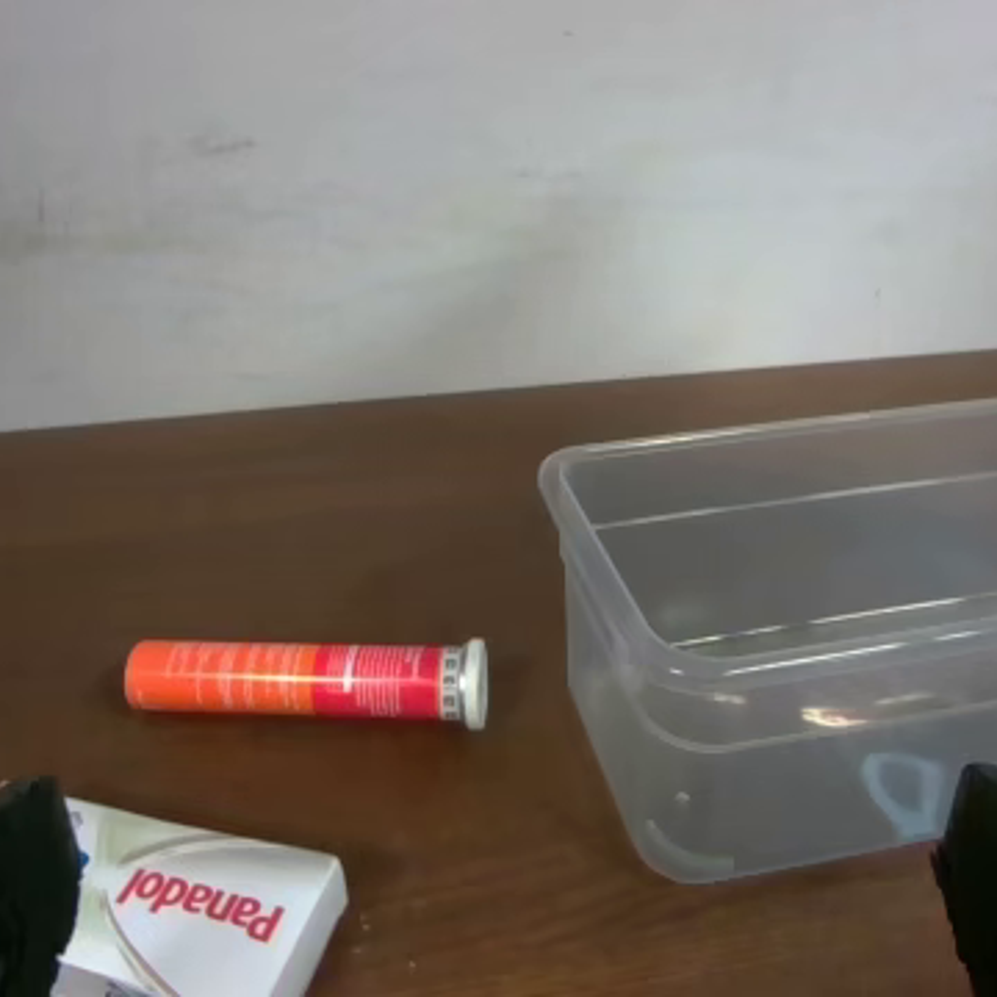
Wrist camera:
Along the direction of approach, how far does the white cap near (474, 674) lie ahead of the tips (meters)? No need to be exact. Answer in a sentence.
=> The forward offset of the white cap near (474, 674) from the gripper's fingertips along the tool axis is 0.20m.
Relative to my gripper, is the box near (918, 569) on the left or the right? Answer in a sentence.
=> To grasp the box near (918, 569), the jaws have to slide right.
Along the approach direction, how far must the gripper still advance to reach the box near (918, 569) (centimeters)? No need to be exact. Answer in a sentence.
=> The box near (918, 569) lies ahead of the gripper tips, along the gripper axis, by 28cm.
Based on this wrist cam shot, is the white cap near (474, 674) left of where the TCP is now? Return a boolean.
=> True
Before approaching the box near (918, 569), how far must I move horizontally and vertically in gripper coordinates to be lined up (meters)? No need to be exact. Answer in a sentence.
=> The in-plane displacement from the gripper axis to the box near (918, 569) amounts to 0.18m to the right and 0.13m down.
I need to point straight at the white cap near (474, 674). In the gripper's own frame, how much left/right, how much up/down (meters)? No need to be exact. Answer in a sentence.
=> In the gripper frame, pointing the fingers straight at the white cap near (474, 674) calls for a shift of 0.02m to the left and 0.13m down.
